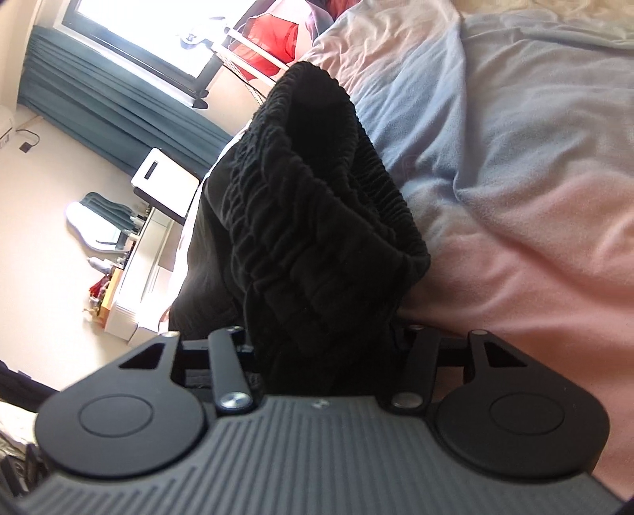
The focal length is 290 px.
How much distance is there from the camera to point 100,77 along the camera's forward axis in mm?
1355

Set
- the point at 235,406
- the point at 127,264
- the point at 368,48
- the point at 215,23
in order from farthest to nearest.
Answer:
the point at 127,264 → the point at 215,23 → the point at 368,48 → the point at 235,406

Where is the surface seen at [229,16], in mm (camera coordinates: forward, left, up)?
(1408, 606, 1488)

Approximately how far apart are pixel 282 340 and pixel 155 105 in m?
2.133

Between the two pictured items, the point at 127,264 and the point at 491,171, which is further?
the point at 127,264

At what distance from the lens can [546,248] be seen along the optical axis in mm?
113

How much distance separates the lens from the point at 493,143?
0.159 meters

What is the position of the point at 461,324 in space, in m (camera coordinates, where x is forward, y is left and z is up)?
(0.136, -0.070, -0.039)

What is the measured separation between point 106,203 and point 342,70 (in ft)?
6.583

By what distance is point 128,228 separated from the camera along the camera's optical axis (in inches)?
69.96

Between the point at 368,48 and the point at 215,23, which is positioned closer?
the point at 368,48

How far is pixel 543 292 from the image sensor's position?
0.108m

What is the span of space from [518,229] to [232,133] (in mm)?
2066

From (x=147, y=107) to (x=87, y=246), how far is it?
101.2cm

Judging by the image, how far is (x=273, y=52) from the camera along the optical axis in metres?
1.231

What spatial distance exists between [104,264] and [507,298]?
1.818 metres

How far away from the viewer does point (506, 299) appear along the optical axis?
122 millimetres

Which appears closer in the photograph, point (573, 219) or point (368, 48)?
point (573, 219)

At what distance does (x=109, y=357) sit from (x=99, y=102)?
1.761m

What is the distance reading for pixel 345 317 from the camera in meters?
0.089

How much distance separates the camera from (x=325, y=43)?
1.722 feet

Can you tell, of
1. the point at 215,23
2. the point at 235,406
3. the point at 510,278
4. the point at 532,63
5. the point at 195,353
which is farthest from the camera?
the point at 215,23

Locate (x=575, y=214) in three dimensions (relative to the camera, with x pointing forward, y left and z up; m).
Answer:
(0.104, -0.122, 0.016)
